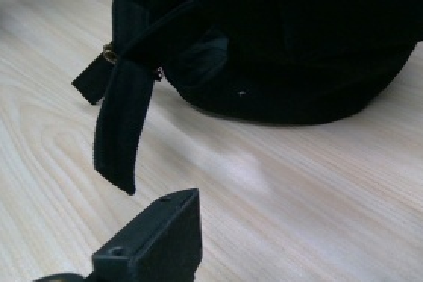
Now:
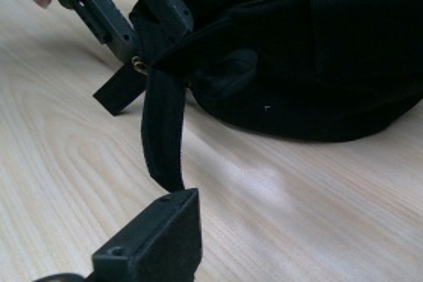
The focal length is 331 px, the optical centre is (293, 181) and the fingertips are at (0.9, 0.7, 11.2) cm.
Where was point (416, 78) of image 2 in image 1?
[384, 53]
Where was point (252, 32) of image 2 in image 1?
[220, 12]
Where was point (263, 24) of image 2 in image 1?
[230, 3]
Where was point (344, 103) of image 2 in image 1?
[318, 84]
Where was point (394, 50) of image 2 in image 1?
[357, 25]
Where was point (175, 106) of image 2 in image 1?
[139, 98]
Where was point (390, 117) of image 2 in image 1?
[364, 98]
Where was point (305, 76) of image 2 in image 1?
[276, 56]
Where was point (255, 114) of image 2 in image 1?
[230, 100]
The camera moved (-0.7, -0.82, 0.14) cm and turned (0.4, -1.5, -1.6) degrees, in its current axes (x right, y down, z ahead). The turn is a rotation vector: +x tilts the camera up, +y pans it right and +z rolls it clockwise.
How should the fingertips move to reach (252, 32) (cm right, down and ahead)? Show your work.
In image 1: (220, 12)
Lens distortion: small
Without the rotation = (220, 12) rotated by (-0.4, 1.5, 1.6) degrees = (234, 14)
Shift in x = 234 - 252 = -18 px
Pixels from centre = 234 - 293 = -59 px
Depth = (focal length * move right - pixels from centre * move ahead) / shift = (331 * (-0.7) - (-59) * 0.14) / (-18) = (-231.7 - (-8.26)) / (-18) = -223.44 / (-18) = 12.4 cm
Right of the camera = (x - centre x) * depth / focal length = (252 - 293) * 12.4 / 331 = -1.5 cm
Down from the camera = (y - centre y) * depth / focal length = (32 - 181) * 12.4 / 331 = -5.6 cm
From the fingertips = (right, down, depth) - fingertips = (-1.5, -5.6, 12.4) - (0.9, 0.7, 11.2) = (-2.4, -6.3, 1.2) cm
Between the fingers? no
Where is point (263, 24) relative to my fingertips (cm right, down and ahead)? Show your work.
In image 1: (230, 3)
Lens distortion: small
Without the rotation = (230, 3) rotated by (-0.4, 1.5, 1.6) degrees = (244, 5)
Shift in x = 244 - 263 = -19 px
Pixels from centre = 244 - 293 = -49 px
Depth = (focal length * move right - pixels from centre * move ahead) / shift = (331 * (-0.7) - (-49) * 0.14) / (-19) = (-231.7 - (-6.86)) / (-19) = -224.84 / (-19) = 11.8 cm
Right of the camera = (x - centre x) * depth / focal length = (263 - 293) * 11.8 / 331 = -1.1 cm
Down from the camera = (y - centre y) * depth / focal length = (24 - 181) * 11.8 / 331 = -5.6 cm
From the fingertips = (right, down, depth) - fingertips = (-1.1, -5.6, 11.8) - (0.9, 0.7, 11.2) = (-2.0, -6.3, 0.6) cm
Between the fingers? no
